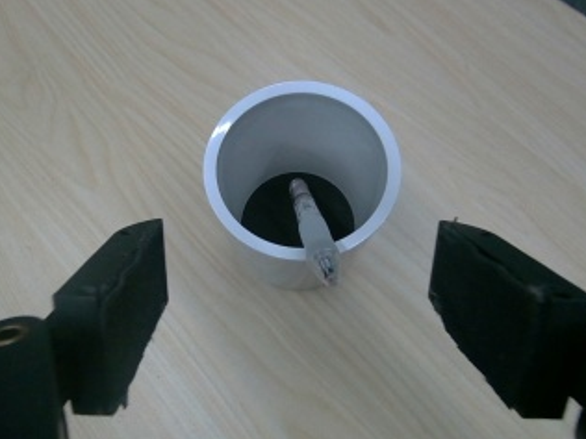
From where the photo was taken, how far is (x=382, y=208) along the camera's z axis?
172 millimetres

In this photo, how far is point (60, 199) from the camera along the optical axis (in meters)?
0.273

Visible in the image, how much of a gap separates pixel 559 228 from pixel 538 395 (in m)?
0.233

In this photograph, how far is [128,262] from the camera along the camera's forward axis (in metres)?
0.076

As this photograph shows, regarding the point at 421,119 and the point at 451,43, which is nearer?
the point at 421,119

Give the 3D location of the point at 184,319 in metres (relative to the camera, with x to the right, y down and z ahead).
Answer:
(-0.068, 0.063, 0.248)

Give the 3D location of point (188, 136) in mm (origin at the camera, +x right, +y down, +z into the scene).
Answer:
(-76, -61, 288)

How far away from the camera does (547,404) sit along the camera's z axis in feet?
0.242

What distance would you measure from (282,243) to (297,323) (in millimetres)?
51

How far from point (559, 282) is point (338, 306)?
18.5 centimetres

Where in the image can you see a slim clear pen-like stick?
(312, 234)

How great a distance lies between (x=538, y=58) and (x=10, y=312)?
1.345 feet

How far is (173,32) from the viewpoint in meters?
0.317

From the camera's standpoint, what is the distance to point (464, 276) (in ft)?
0.290

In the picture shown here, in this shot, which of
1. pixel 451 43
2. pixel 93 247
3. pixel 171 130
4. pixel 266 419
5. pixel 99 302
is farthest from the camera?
pixel 451 43

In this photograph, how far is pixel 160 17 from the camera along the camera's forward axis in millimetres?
322

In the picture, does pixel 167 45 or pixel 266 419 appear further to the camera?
pixel 167 45

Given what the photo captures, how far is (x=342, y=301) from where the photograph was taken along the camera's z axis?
25.2 cm
